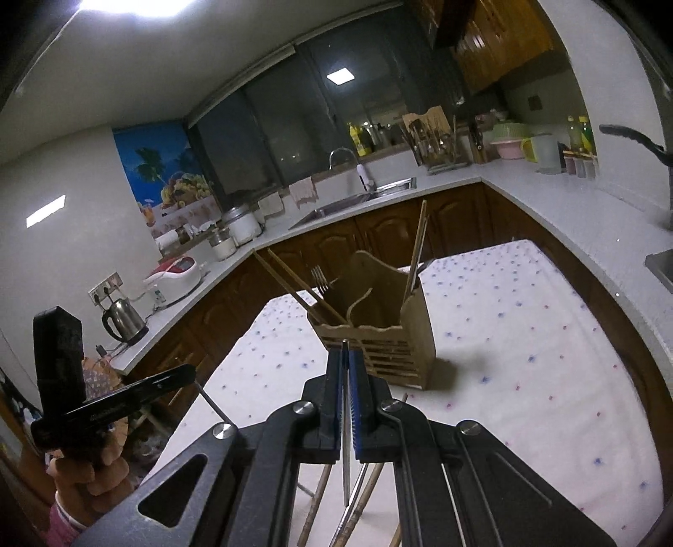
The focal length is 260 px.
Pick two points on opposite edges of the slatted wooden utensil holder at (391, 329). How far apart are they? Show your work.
Actual size ≈ 17.8 cm
Edge pixels: (329, 288), (435, 351)
Size in the image = √((435 − 329)² + (351 − 288)²) = 123 px
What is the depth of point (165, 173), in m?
1.678
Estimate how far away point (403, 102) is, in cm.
148.4
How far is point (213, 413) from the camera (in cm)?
43.0
